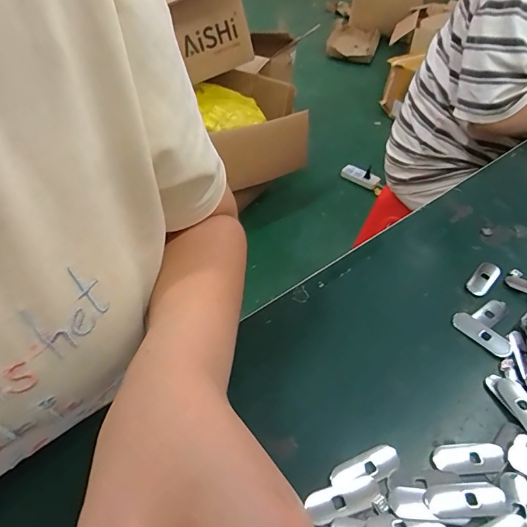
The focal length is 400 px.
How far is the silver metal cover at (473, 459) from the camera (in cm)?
27.6
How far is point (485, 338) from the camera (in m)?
0.35
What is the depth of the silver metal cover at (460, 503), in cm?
25.5
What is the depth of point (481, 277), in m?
0.40
